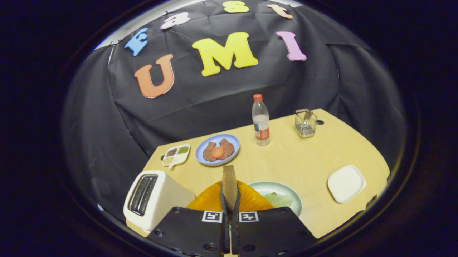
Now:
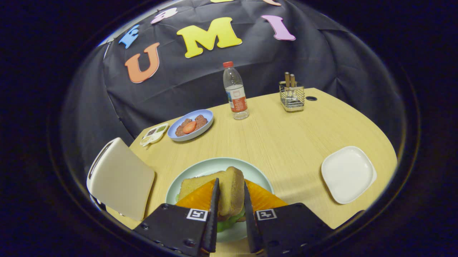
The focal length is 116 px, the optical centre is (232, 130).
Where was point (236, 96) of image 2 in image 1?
[263, 127]
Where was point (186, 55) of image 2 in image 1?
[203, 73]
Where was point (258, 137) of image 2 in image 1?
[282, 162]
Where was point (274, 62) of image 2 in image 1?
[286, 84]
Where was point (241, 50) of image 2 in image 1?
[257, 71]
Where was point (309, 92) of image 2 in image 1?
[316, 114]
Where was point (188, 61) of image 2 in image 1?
[205, 80]
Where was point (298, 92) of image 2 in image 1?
[311, 122]
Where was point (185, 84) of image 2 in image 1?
[202, 104]
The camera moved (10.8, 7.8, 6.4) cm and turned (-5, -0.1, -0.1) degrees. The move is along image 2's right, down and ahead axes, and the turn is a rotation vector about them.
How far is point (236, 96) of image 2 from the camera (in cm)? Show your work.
Same point in image 1: (263, 127)
Lens distortion: too large to triangulate
Depth ~ 37.4 cm
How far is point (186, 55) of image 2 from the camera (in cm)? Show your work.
Same point in image 1: (203, 73)
Lens distortion: too large to triangulate
Depth ~ 52.9 cm
